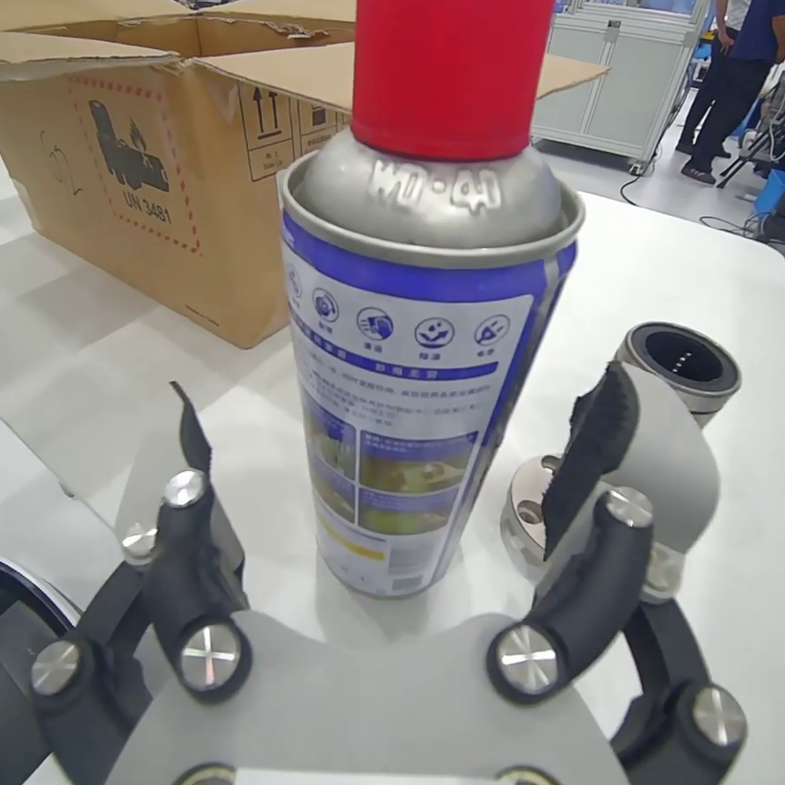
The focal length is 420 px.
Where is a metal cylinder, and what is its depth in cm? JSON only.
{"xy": [689, 361], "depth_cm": 21.0}
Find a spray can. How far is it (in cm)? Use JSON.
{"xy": [427, 232], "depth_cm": 6.6}
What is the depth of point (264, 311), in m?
0.273
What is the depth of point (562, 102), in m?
3.052
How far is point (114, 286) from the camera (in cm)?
32.1
